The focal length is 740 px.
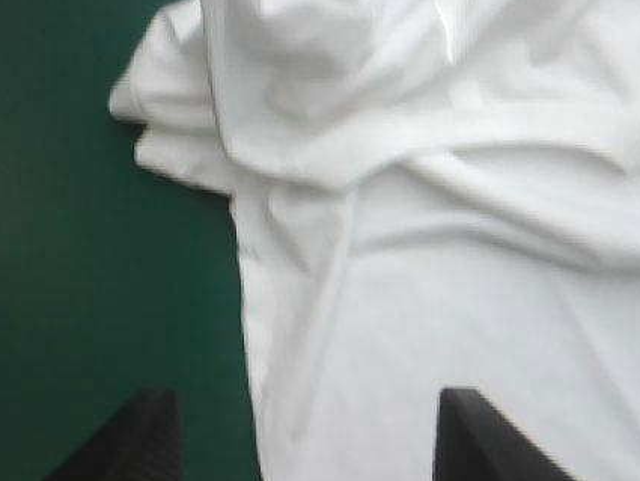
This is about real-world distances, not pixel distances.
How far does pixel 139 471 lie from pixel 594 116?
308 mm

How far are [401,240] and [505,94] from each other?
0.086m

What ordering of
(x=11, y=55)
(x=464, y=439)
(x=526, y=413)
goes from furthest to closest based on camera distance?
(x=11, y=55) → (x=526, y=413) → (x=464, y=439)

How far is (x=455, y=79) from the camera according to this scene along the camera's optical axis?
35.9 centimetres

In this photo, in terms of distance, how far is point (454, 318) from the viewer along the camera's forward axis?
331 millimetres

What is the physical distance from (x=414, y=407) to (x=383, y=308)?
0.149 feet

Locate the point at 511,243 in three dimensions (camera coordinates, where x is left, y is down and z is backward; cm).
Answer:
(-8.6, 0.1, -33.7)

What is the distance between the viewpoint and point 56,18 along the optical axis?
0.386 m

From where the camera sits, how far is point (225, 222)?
0.351m

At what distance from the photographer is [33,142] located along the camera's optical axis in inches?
14.56

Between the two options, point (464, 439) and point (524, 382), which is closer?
point (464, 439)

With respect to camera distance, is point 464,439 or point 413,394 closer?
point 464,439

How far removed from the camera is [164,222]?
35.3 cm

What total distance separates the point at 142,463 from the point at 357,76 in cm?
29.3

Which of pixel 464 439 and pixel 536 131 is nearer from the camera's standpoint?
pixel 464 439

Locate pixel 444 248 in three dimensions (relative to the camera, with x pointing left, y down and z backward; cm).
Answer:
(-5.7, 0.3, -33.9)

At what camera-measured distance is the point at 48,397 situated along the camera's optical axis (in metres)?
0.337

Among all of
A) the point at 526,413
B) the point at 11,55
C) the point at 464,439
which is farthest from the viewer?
the point at 11,55

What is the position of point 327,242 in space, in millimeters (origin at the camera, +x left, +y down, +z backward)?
(-3, 1, -344)

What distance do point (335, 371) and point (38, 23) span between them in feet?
0.775

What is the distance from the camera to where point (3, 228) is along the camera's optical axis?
35.9 centimetres

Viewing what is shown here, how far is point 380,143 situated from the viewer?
1.162 ft

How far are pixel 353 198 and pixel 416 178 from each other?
3.1 centimetres
